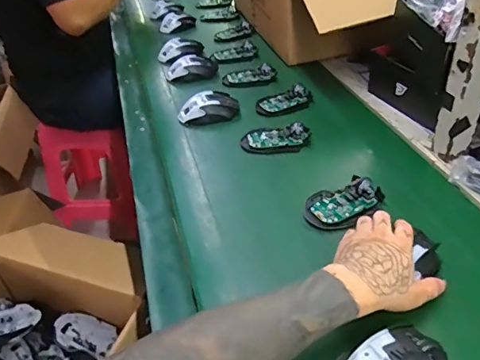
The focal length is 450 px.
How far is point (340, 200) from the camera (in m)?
0.610
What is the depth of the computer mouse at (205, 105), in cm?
85.4
